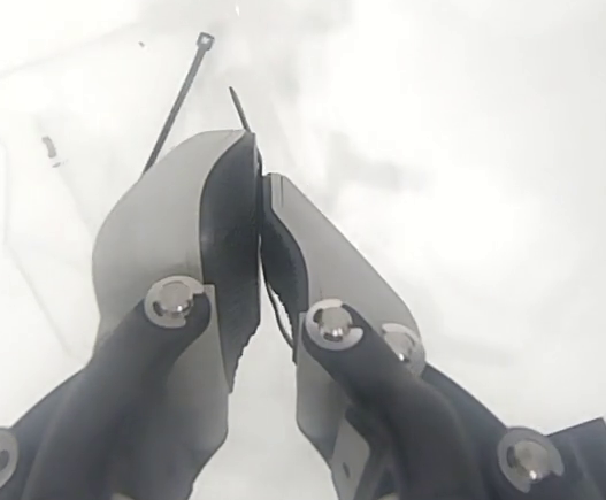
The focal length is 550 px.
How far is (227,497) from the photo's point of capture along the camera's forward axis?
0.26 metres

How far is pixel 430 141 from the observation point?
0.644 feet

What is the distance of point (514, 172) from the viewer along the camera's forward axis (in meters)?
0.20

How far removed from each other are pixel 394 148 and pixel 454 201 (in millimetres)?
31

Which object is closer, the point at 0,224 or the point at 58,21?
the point at 58,21

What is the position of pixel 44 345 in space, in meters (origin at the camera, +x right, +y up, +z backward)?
(-0.114, -0.042, -0.240)

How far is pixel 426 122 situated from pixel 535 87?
0.04 metres

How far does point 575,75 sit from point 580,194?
4.5 cm

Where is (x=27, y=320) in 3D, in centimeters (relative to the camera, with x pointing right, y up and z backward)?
(-12.0, -3.1, -23.4)

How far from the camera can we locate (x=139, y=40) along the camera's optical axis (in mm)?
178

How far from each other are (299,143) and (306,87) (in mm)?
20

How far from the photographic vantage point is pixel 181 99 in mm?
188

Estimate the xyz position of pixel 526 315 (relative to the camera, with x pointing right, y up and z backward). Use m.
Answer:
(0.090, -0.026, -0.233)

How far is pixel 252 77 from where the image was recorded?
0.18 m

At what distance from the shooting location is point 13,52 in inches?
7.07

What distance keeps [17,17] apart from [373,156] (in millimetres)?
134

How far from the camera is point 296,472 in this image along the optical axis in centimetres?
25.7

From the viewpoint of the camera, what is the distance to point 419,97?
0.19 meters

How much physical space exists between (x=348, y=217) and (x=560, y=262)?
85mm
